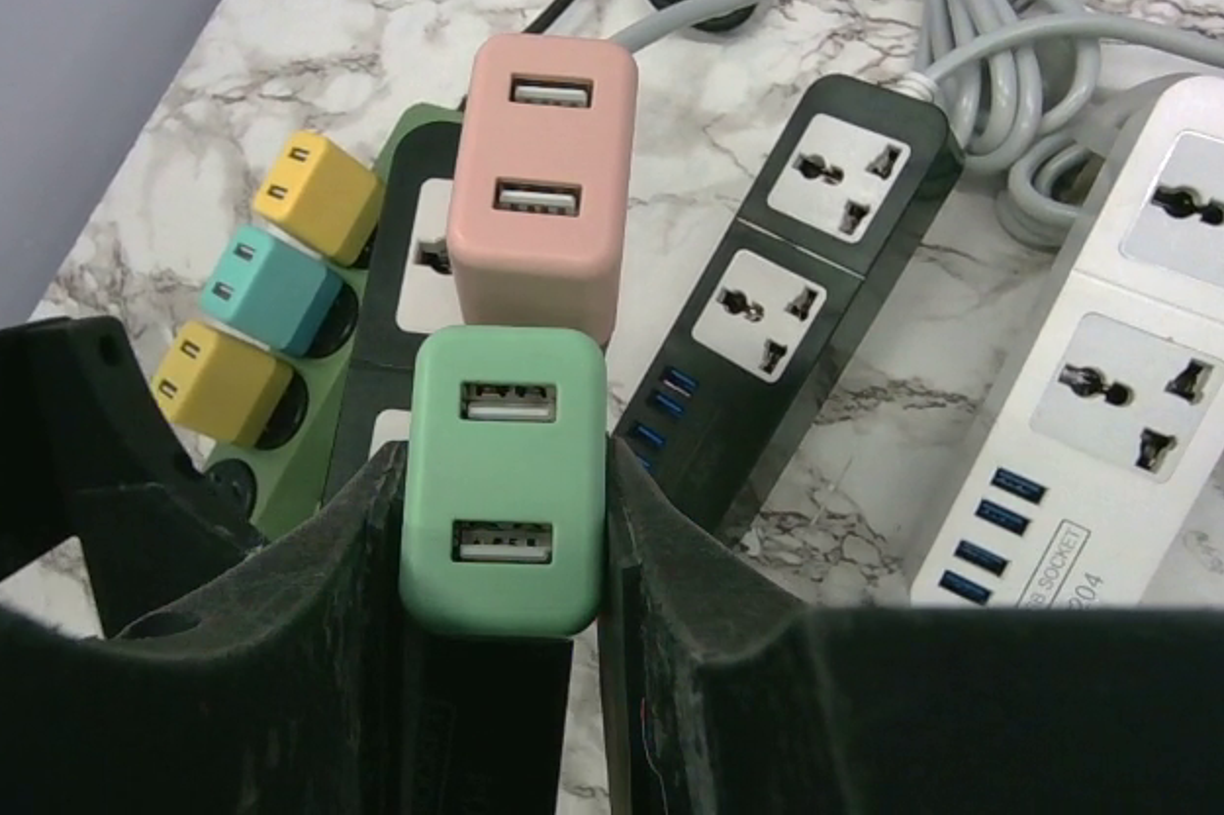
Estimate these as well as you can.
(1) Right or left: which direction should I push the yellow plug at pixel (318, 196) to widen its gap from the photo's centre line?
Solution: left
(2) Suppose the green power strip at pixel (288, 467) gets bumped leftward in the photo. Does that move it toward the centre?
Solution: no
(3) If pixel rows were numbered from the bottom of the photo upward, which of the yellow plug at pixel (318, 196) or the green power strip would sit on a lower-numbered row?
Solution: the green power strip
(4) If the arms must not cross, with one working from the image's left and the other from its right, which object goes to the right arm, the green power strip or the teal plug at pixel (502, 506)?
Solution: the teal plug
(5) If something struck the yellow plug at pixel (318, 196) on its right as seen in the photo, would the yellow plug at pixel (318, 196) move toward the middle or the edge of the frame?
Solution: the edge
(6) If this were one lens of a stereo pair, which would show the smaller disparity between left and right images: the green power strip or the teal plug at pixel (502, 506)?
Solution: the green power strip
